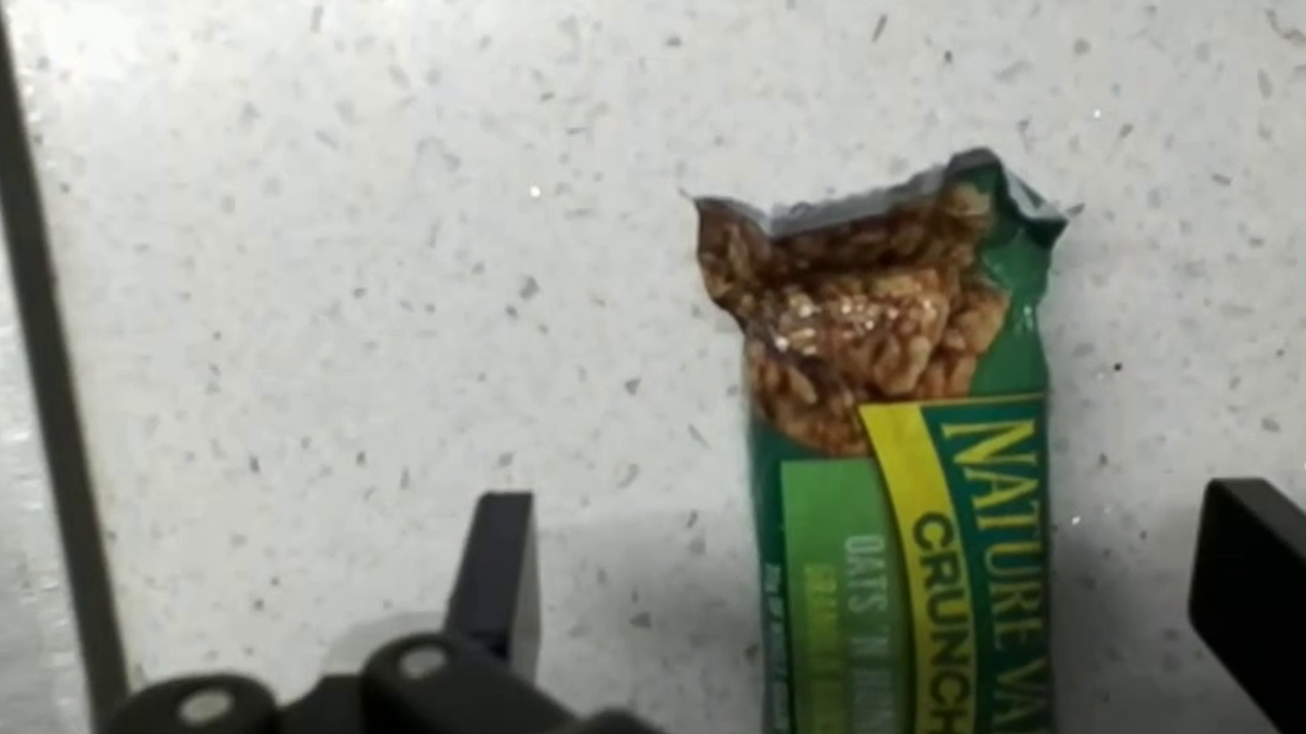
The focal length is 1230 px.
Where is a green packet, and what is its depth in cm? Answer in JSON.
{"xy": [874, 286], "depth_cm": 16.3}
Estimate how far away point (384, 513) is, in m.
0.194
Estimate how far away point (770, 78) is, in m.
0.184
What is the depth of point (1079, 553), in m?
0.187
